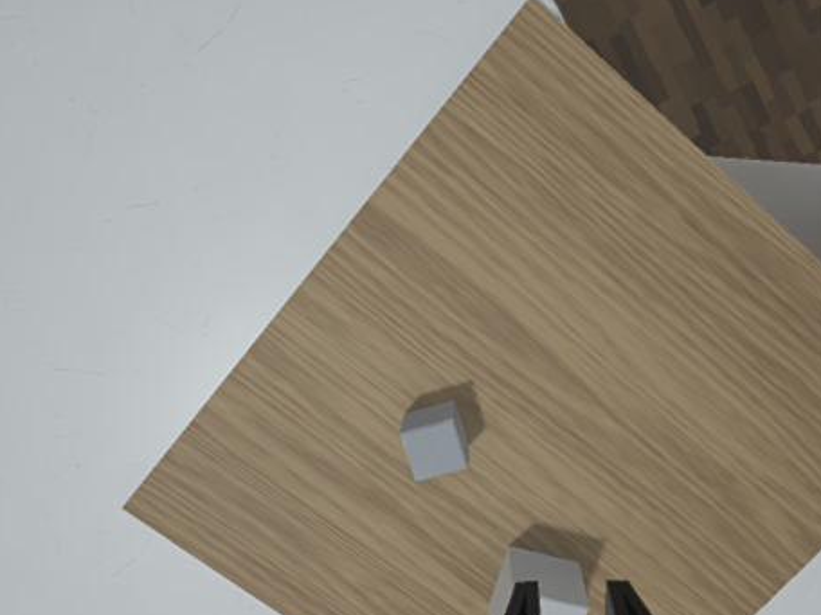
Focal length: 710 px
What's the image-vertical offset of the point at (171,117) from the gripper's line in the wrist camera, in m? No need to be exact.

up: 0.07

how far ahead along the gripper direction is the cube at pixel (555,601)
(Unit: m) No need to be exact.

0.28

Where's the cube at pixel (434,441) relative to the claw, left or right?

left

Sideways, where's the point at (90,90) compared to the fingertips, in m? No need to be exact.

left: 0.24

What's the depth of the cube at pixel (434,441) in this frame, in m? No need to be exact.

0.42

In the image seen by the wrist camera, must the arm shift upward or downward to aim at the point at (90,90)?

up

